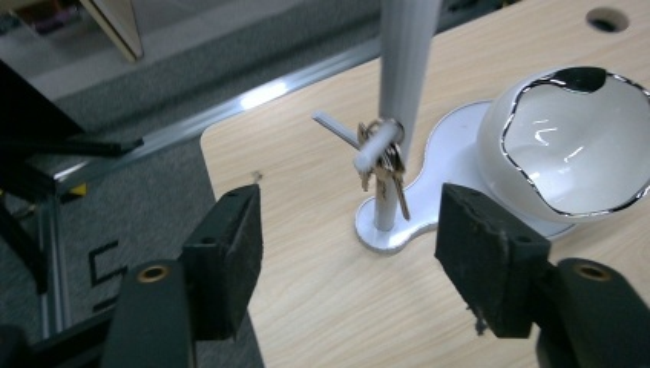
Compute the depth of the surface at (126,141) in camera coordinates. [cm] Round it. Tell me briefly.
Along the camera's viewing axis, the surface at (126,141) is 120 centimetres out.
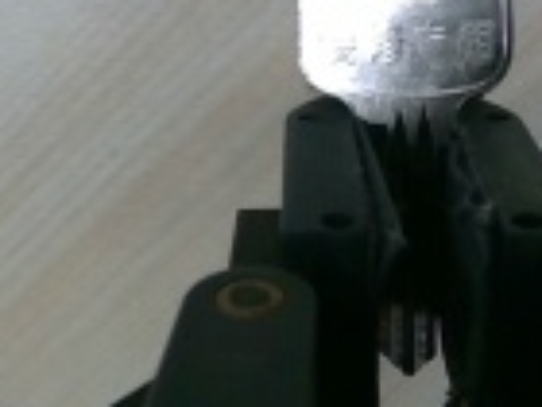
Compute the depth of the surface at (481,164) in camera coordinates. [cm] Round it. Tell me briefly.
Along the camera's viewing axis, the surface at (481,164) is 9 centimetres out.
